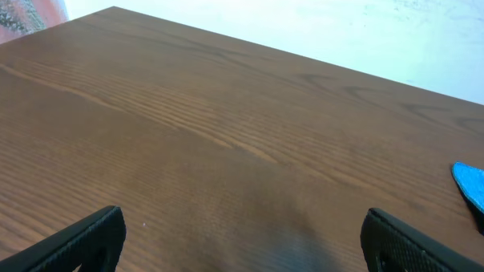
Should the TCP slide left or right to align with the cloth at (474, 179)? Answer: right
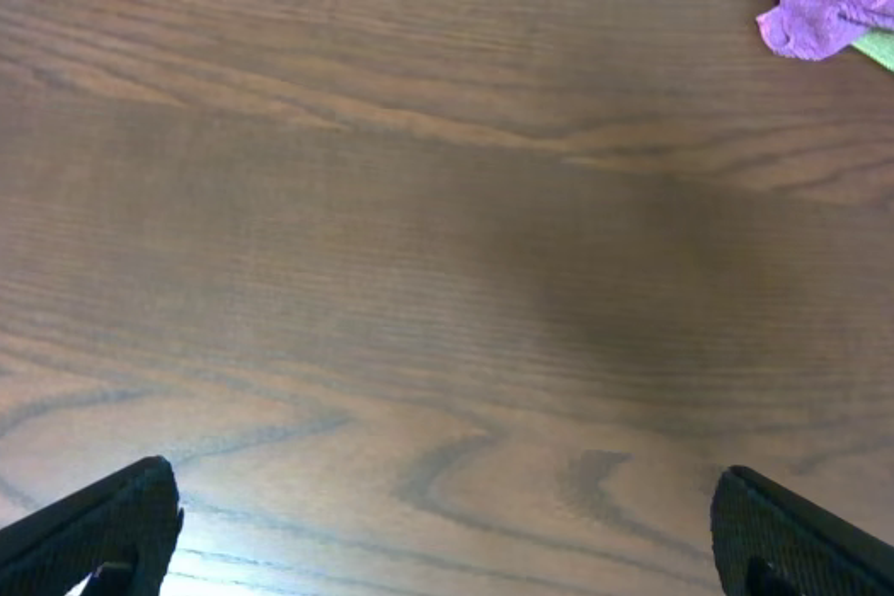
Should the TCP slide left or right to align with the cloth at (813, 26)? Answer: right
